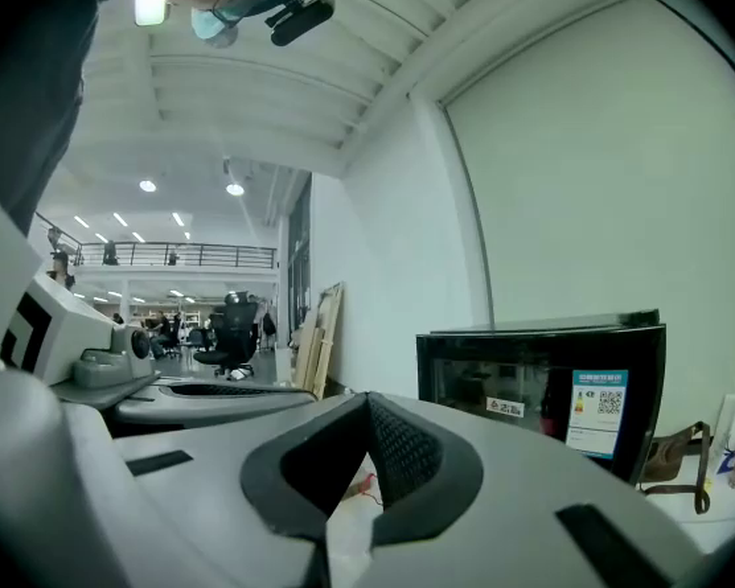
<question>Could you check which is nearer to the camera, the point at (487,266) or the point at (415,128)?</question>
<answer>Going with the point at (487,266).</answer>
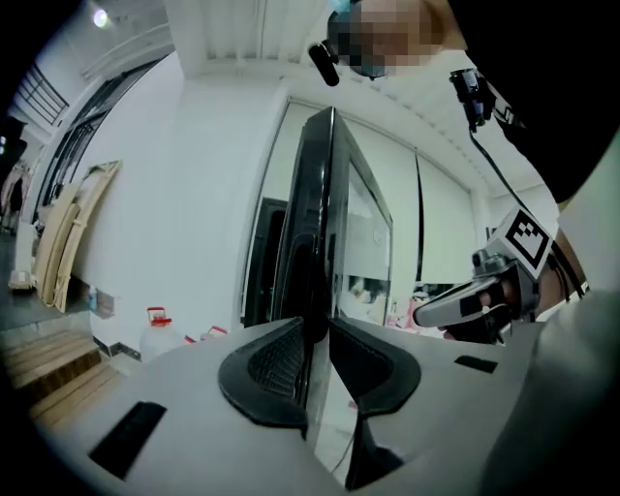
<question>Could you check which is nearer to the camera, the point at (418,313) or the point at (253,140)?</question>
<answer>Going with the point at (418,313).</answer>
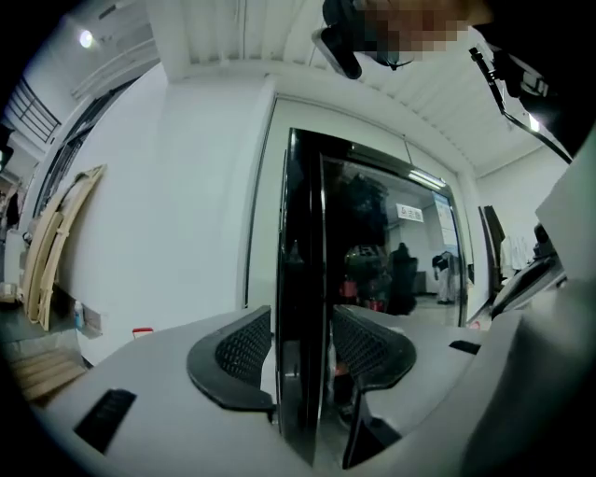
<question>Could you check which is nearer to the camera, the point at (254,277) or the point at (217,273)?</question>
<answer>Going with the point at (217,273).</answer>
